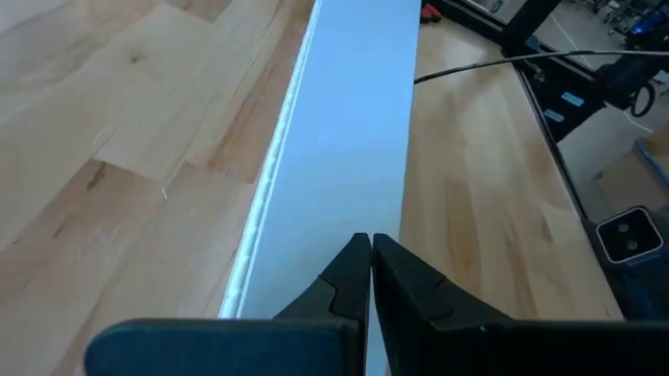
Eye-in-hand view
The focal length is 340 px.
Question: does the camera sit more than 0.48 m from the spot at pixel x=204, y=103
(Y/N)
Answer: N

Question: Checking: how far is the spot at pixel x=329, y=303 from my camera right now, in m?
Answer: Approximately 0.062 m

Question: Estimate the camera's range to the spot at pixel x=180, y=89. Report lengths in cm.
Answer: Approximately 24.2 cm

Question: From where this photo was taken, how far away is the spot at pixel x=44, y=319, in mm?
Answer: Approximately 138 mm

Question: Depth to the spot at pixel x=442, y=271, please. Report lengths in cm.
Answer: Approximately 23.8 cm

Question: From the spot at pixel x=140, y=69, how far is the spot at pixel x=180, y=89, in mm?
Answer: Approximately 31 mm

